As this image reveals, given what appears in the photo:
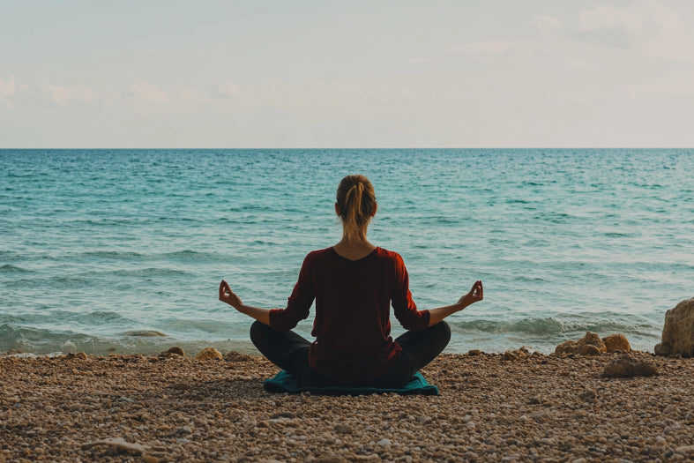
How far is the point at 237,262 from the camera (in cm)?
1313

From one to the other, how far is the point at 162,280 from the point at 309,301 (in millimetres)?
7641

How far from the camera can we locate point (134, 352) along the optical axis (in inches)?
302

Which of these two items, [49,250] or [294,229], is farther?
[294,229]

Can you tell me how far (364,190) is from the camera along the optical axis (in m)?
4.07

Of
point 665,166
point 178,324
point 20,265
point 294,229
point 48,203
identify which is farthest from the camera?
point 665,166

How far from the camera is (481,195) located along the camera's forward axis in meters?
28.9

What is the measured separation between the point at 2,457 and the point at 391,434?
80.7 inches

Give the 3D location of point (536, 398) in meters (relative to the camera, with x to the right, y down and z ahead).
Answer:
(1.32, 1.16, 4.46)

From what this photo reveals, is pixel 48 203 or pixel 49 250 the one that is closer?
pixel 49 250

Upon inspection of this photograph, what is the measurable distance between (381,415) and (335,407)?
0.36 meters

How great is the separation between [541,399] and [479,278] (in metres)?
7.22

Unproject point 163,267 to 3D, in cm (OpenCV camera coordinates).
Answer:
(-353, 70, 1230)

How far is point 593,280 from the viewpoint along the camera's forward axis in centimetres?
1144

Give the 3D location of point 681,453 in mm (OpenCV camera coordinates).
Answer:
(1672, 1112, 3195)

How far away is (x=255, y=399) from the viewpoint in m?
4.48

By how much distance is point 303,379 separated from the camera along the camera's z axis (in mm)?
4598

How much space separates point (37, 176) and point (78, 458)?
1671 inches

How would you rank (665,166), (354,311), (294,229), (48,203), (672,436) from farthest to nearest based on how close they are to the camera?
(665,166), (48,203), (294,229), (354,311), (672,436)

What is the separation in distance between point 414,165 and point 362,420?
2361 inches

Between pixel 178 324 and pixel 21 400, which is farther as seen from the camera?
pixel 178 324

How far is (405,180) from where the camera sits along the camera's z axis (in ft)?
131

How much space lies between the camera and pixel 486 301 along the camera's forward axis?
10.0m
